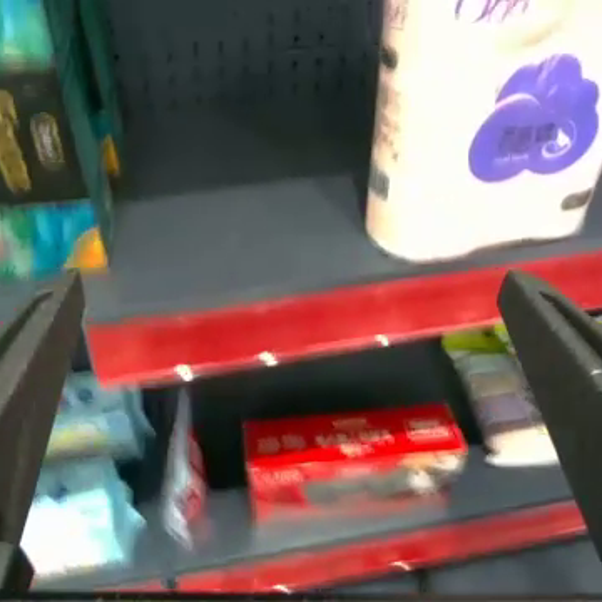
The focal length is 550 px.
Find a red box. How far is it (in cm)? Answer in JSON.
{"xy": [363, 460], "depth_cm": 59.9}
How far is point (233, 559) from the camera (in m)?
0.645
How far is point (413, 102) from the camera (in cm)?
30.8
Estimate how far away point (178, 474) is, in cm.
56.4
